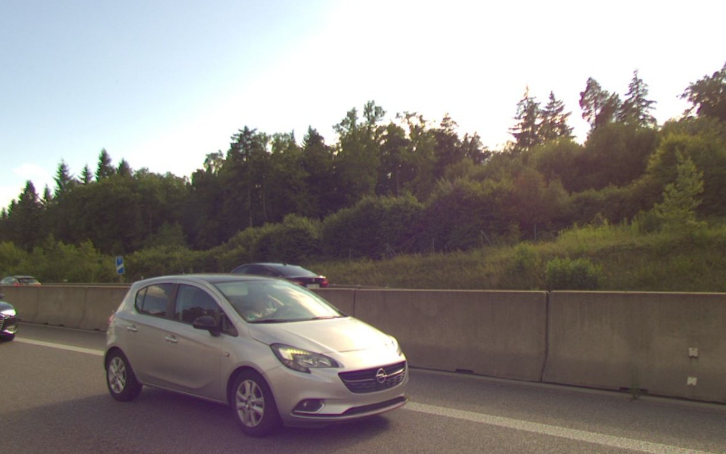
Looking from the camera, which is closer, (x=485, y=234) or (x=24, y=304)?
(x=24, y=304)

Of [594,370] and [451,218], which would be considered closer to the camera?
[594,370]

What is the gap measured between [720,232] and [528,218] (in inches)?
607

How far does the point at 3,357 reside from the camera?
11450 mm

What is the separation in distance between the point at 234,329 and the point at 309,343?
2.54ft

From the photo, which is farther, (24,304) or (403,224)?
(403,224)

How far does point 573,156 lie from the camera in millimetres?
59296

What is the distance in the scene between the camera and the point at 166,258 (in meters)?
74.0

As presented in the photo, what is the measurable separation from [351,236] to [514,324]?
135 feet

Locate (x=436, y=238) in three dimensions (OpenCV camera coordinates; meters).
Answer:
(5.38, 0.89, 44.41)

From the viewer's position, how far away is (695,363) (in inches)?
265

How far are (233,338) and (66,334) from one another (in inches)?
483

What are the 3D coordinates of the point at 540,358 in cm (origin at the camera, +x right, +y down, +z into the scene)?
(234, 168, 793)

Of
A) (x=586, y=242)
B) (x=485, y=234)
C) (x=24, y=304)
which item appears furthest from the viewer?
(x=485, y=234)

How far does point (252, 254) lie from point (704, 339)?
58.0 metres

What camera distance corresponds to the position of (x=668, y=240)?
2906cm

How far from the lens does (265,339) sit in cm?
556

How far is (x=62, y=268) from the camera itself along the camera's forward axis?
71591 mm

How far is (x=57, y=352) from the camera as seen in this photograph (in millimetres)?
12146

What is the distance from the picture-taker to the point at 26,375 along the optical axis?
9169 millimetres

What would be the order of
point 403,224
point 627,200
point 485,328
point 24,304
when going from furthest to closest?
point 403,224, point 627,200, point 24,304, point 485,328

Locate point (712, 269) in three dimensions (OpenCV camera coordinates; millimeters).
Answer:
(15050, 1786, 25973)

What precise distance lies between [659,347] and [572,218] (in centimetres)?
3475
